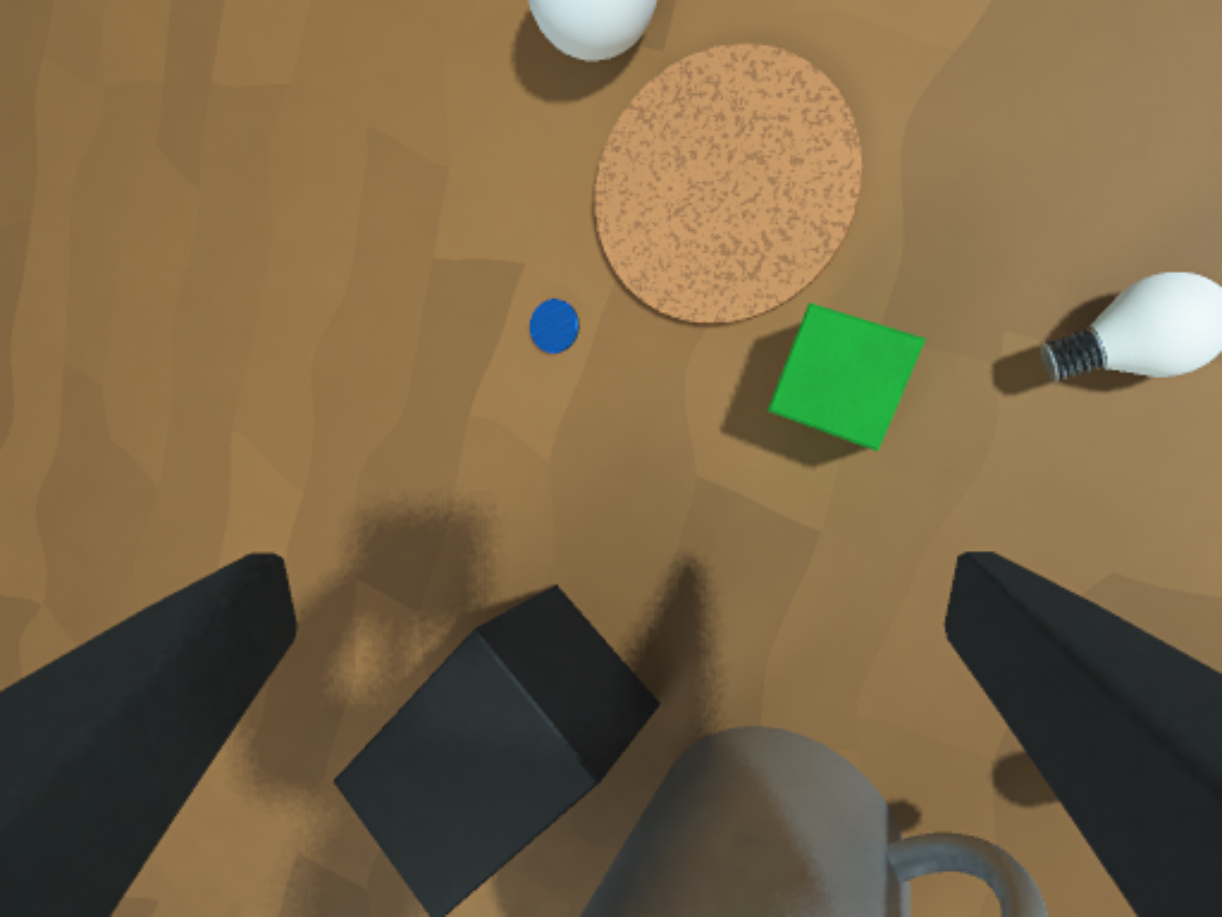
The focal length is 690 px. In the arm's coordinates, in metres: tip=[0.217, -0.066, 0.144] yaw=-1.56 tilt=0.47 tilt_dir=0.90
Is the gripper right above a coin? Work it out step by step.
Coin: at (554, 325)
Where the gripper would land: (762, 493)
Error right in the image ≈ -0.077 m
Error up in the image ≈ 0.060 m
Image right, in the arm's axes = (cos(yaw), sin(yaw)) = (cos(-1.56), sin(-1.56)) = (0.011, -1.000)
Image up, in the arm's axes = (-sin(yaw), cos(yaw)) = (1.000, 0.011)
Move = error right × image right + error up × image up = -0.077 × (0.011, -1.000) + 0.060 × (1.000, 0.011) = (0.059, 0.078) m
Goal = tip + move = (0.217, -0.066) + (0.059, 0.078) = (0.276, 0.012) m
Distance to move = √(0.059² + 0.078²) = 0.098 m
Lined up (within 0.02 m)? 0.098 ≥ 0.02, so no
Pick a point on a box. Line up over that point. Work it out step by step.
Box: at (495, 748)
Where the gripper would land: (762, 493)
Error right in the image ≈ -0.072 m
Error up in the image ≈ -0.076 m
Image right, in the arm's axes = (cos(yaw), sin(yaw)) = (cos(-1.56), sin(-1.56)) = (0.011, -1.000)
Image up, in the arm's axes = (-sin(yaw), cos(yaw)) = (1.000, 0.011)
Move = error right × image right + error up × image up = -0.072 × (0.011, -1.000) + (-0.076) × (1.000, 0.011) = (-0.077, 0.071) m
Goal = tip + move = (0.217, -0.066) + (-0.077, 0.071) = (0.140, 0.005) m
Distance to move = √((-0.077)² + 0.071²) = 0.105 m
Lined up already (within 0.02 m)? 0.105 ≥ 0.02, so no
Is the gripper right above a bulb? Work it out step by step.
Bulb: at (1146, 330)
Where the gripper would land: (762, 493)
Error right in the image ≈ 0.099 m
Error up in the image ≈ 0.049 m
Image right, in the arm's axes = (cos(yaw), sin(yaw)) = (cos(-1.56), sin(-1.56)) = (0.011, -1.000)
Image up, in the arm's axes = (-sin(yaw), cos(yaw)) = (1.000, 0.011)
Move = error right × image right + error up × image up = 0.099 × (0.011, -1.000) + 0.049 × (1.000, 0.011) = (0.050, -0.098) m
Goal = tip + move = (0.217, -0.066) + (0.050, -0.098) = (0.267, -0.164) m
Distance to move = √(0.050² + (-0.098)²) = 0.110 m
Lined up (within 0.02 m)? 0.110 ≥ 0.02, so no
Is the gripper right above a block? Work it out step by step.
Block: at (846, 376)
Where the gripper would land: (762, 493)
Error right in the image ≈ 0.028 m
Error up in the image ≈ 0.039 m
Image right, in the arm's axes = (cos(yaw), sin(yaw)) = (cos(-1.56), sin(-1.56)) = (0.011, -1.000)
Image up, in the arm's axes = (-sin(yaw), cos(yaw)) = (1.000, 0.011)
Move = error right × image right + error up × image up = 0.028 × (0.011, -1.000) + 0.039 × (1.000, 0.011) = (0.039, -0.028) m
Goal = tip + move = (0.217, -0.066) + (0.039, -0.028) = (0.256, -0.094) m
Distance to move = √(0.039² + (-0.028)²) = 0.048 m
Lined up (within 0.02 m)? 0.048 ≥ 0.02, so no
